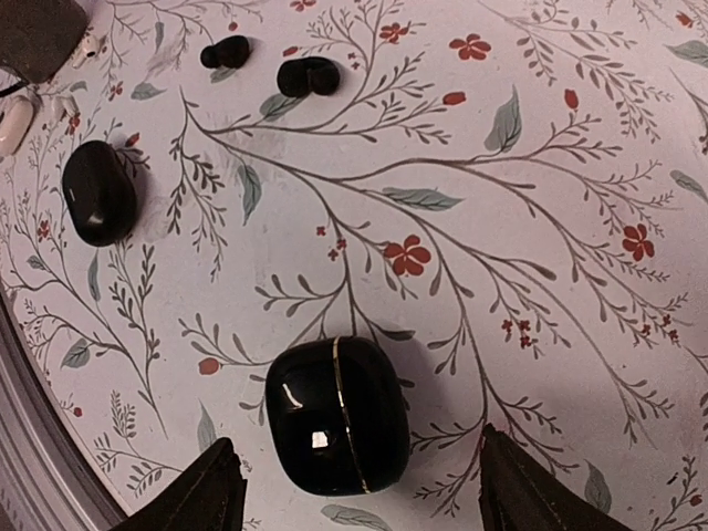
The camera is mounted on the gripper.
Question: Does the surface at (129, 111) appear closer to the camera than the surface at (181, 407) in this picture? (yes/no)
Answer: No

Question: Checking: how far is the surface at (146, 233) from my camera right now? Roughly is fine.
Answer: About 16 cm

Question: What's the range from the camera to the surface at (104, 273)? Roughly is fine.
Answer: About 17 cm

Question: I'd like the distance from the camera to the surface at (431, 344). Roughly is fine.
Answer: About 13 cm

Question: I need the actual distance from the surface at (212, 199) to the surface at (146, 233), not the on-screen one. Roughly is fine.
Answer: About 4 cm

